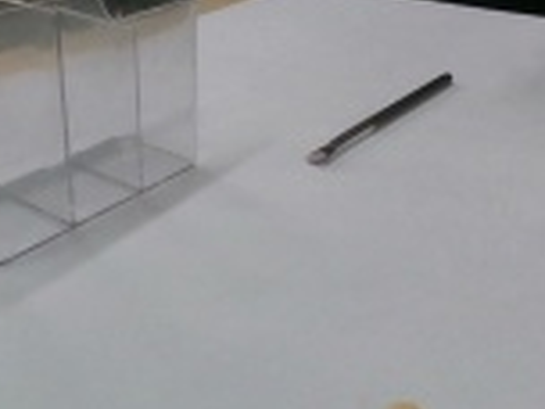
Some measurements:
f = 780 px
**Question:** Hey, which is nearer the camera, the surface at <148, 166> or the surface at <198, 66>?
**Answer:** The surface at <148, 166>.

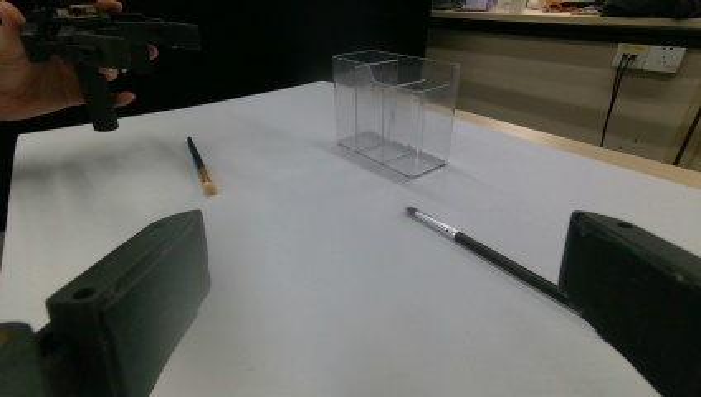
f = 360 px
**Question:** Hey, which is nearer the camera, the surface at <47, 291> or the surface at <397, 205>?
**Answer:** The surface at <47, 291>.

